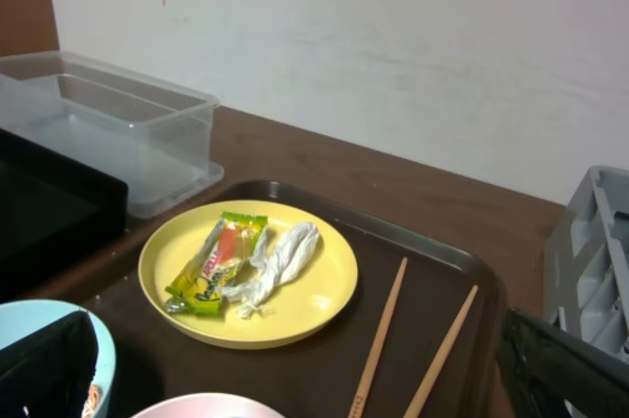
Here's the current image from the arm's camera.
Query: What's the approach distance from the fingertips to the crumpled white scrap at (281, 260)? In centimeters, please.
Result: 22.8 centimeters
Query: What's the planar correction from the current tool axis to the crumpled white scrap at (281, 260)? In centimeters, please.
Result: 0.8 centimeters left and 12.7 centimeters down
